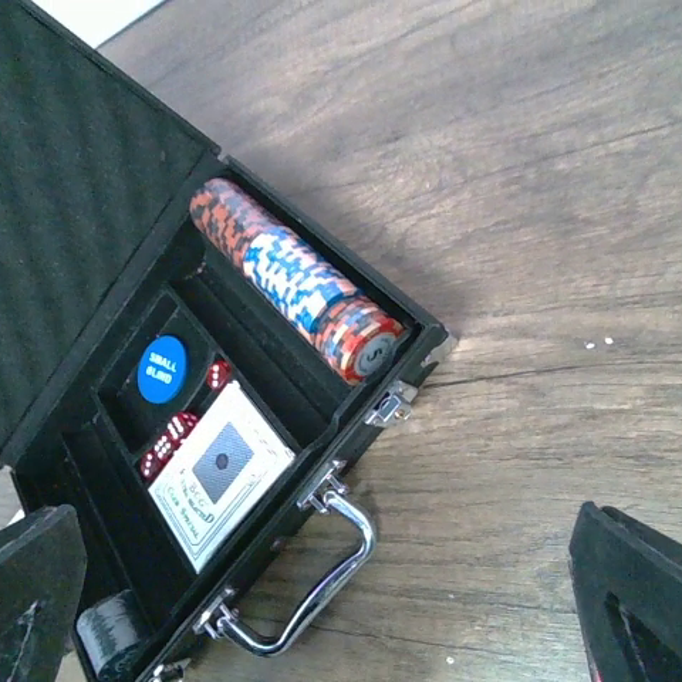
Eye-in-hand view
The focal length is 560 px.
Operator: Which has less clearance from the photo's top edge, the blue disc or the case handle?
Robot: the blue disc
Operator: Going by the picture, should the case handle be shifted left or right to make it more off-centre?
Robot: left
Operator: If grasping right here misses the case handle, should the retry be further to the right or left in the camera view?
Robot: left
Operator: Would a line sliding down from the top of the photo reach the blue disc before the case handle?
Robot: yes
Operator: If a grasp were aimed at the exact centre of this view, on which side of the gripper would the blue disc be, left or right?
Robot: left
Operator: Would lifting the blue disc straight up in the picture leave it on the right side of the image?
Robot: no
